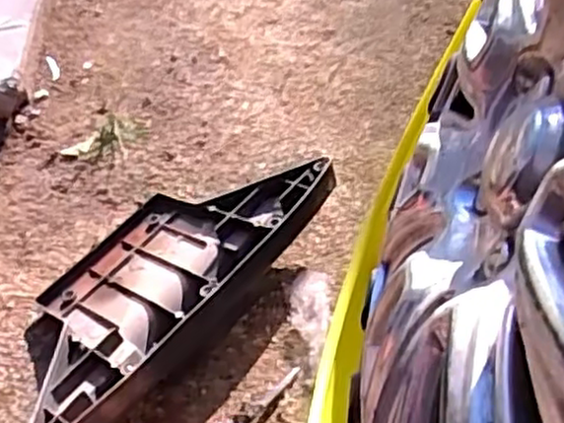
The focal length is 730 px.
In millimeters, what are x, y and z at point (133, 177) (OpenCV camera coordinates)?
(-146, -33, 727)

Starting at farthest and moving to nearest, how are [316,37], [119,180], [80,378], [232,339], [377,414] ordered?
[316,37] > [119,180] > [232,339] > [80,378] > [377,414]

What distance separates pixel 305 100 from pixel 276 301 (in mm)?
245

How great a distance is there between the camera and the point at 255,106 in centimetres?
77.6

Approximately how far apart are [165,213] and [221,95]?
172mm

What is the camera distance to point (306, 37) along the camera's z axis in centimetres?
83.3

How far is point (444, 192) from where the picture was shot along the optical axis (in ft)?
0.55

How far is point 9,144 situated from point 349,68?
0.36 m

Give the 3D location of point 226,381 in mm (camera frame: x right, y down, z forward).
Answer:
(-46, 140, 598)

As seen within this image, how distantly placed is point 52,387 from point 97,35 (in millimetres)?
459

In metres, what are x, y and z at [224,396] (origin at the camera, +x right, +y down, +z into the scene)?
(-0.047, 0.151, 0.590)

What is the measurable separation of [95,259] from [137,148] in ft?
0.46

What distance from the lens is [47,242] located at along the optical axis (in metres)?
0.69

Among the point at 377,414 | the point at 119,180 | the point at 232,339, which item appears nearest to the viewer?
the point at 377,414

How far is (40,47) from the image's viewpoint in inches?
33.59

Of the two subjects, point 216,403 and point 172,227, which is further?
point 172,227

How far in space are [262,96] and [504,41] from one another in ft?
2.08

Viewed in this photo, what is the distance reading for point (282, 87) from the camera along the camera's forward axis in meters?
0.79

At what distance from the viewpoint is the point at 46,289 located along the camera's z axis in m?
0.66

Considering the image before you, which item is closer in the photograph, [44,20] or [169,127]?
[169,127]

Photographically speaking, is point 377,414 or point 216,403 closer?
point 377,414

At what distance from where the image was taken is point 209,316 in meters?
0.58

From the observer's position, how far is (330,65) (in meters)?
0.81
